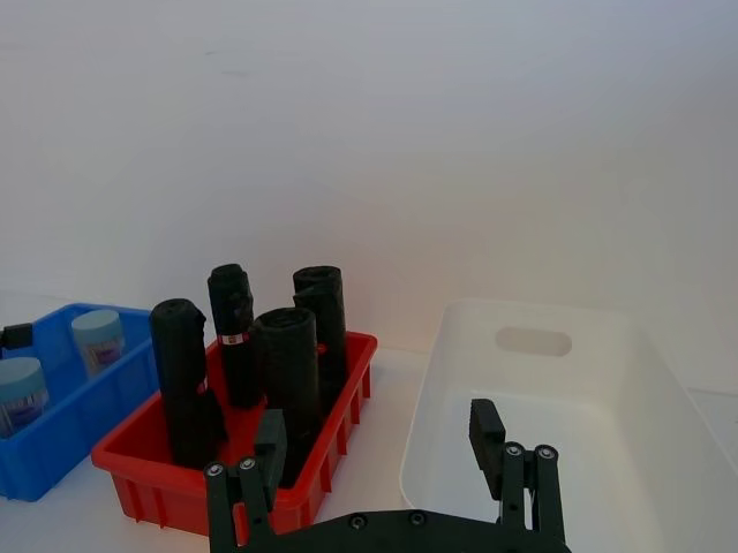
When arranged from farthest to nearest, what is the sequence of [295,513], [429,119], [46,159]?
1. [46,159]
2. [429,119]
3. [295,513]

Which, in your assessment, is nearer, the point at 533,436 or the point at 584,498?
the point at 584,498

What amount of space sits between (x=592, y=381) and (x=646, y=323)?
0.106 metres

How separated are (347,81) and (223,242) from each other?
0.283 m

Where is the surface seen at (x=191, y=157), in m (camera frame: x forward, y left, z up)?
(0.607, 0.235, 0.161)

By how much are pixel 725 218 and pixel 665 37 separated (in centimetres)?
18.9

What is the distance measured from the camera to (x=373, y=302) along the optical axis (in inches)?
24.13

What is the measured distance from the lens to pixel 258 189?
0.598 metres

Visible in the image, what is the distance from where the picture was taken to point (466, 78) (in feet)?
1.576

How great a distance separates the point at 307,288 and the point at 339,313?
0.143ft

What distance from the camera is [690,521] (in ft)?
1.023

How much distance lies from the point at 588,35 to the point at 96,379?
0.586 m

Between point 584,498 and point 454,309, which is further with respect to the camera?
point 454,309

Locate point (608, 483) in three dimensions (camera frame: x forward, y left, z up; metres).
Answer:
(0.402, -0.216, -0.185)

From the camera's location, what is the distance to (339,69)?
0.514m

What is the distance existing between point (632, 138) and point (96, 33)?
2.142ft

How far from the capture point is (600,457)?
16.90 inches

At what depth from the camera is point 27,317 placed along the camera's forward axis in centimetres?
71.5

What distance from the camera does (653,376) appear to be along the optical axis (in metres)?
0.398

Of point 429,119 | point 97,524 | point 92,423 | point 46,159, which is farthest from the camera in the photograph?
point 46,159

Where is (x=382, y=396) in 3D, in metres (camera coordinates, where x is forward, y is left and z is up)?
(0.530, -0.018, -0.140)

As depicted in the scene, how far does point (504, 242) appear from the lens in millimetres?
533

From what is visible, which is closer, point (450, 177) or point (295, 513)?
point (295, 513)
